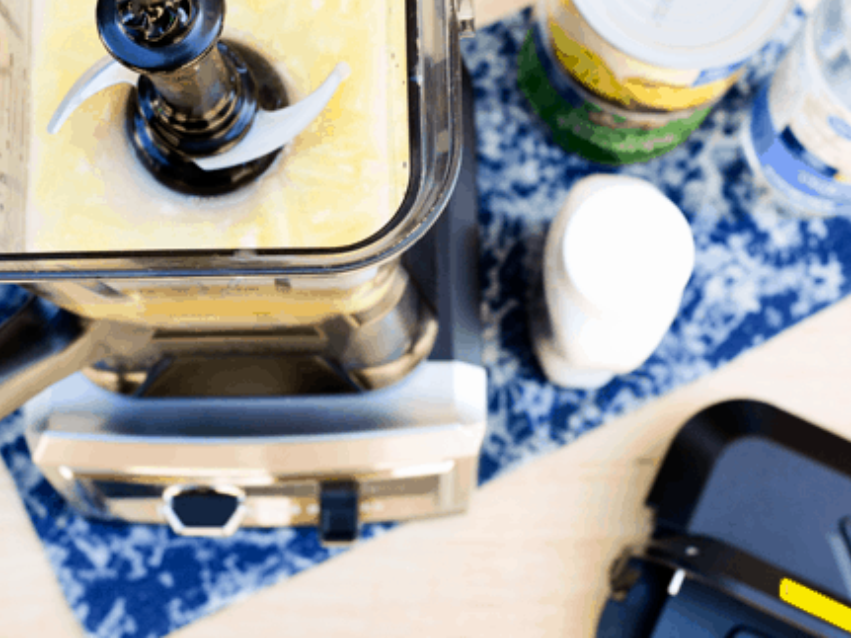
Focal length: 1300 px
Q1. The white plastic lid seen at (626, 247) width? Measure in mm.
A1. 58 mm.

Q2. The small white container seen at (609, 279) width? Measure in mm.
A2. 63 mm.

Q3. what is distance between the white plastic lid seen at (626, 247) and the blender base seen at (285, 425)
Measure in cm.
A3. 17.1 cm.

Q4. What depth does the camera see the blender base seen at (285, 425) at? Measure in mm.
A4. 586 mm.

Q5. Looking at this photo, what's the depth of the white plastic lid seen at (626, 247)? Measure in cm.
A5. 56.9 cm.

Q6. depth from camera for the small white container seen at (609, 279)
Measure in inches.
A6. 22.3 in.

